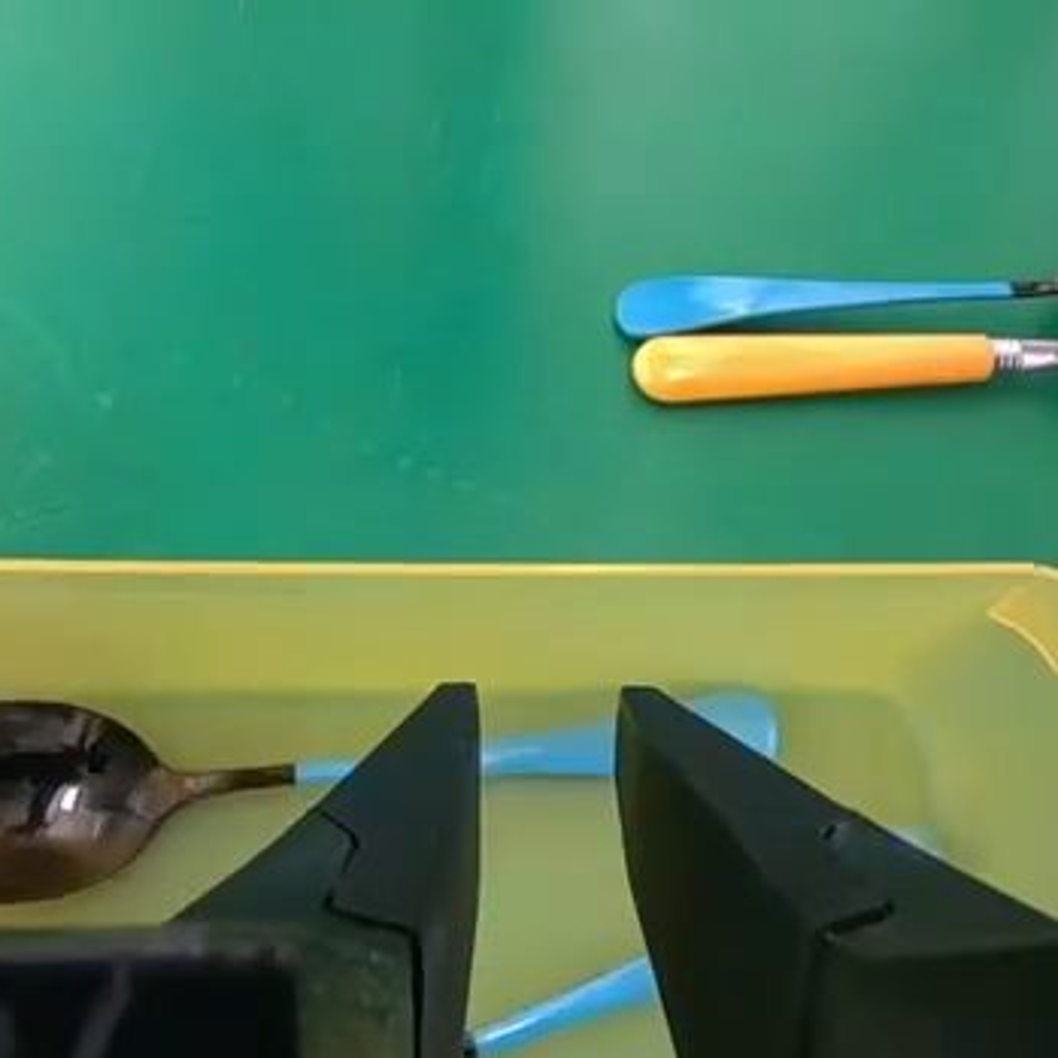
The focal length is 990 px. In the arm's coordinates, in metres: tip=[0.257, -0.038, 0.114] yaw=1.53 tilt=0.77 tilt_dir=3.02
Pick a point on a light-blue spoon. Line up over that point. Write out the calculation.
Light-blue spoon: at (43, 795)
Going straight down, the gripper lands at: (469, 853)
Error right in the picture ≈ -0.085 m
Error up in the picture ≈ 0.007 m
Picture right, in the arm's axes = (cos(yaw), sin(yaw)) = (cos(1.53), sin(1.53)) = (0.041, 0.999)
Picture up, in the arm's axes = (-sin(yaw), cos(yaw)) = (-0.999, 0.041)
Move = error right · picture right + error up · picture up = -0.085 · (0.041, 0.999) + 0.007 · (-0.999, 0.041) = (-0.010, -0.085) m
New position = tip + move = (0.257, -0.038) + (-0.010, -0.085) = (0.247, -0.123) m
Distance to move = √((-0.010)² + (-0.085)²) = 0.086 m
Lined up before the move (within 0.02 m)? 0.086 ≥ 0.02, so no
